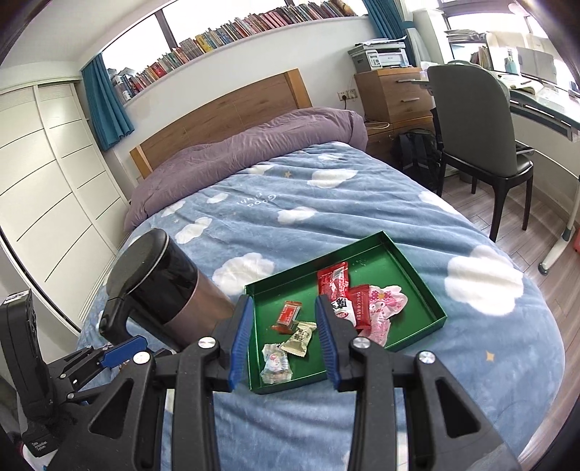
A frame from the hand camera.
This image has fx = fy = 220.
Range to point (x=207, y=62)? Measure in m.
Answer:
1.260 m.
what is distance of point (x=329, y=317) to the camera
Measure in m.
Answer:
0.102 m.
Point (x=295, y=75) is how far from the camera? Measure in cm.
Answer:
135.7 cm.
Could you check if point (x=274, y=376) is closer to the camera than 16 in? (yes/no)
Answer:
Yes.
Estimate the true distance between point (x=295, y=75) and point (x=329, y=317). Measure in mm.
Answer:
1825 mm.
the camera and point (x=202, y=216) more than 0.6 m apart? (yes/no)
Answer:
Yes.
